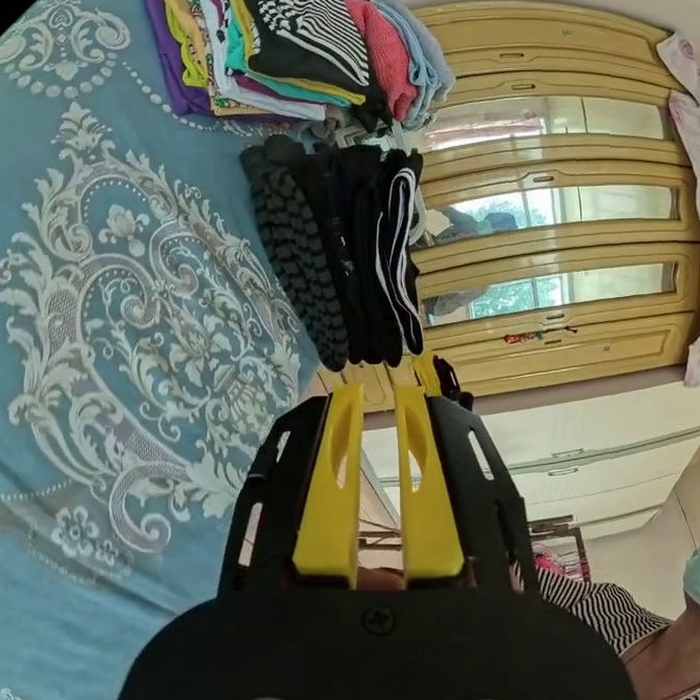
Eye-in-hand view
> From the viewpoint of this shot, is the surface at (533, 214) under 40 centimetres away?
No.
> What distance is there between the surface at (208, 316) and the surface at (146, 292)?
7.2 centimetres.
> Please report the distance between the lens and the surface at (208, 316).
28.3 centimetres.
> Guess how far the surface at (178, 597) is from the lens.
15.6 centimetres.
> Find the depth of the surface at (128, 523).
15.1 centimetres.
> Is the surface at (314, 268) more remote from the camera than the surface at (628, 415)?
No.
